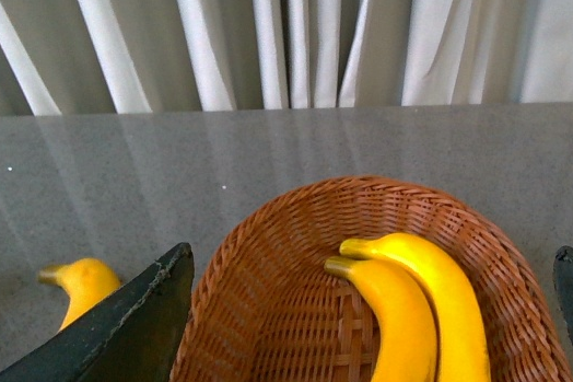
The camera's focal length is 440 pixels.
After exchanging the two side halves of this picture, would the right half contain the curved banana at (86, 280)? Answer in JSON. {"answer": "yes"}
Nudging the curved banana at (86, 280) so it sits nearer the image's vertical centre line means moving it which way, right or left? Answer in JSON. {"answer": "right"}
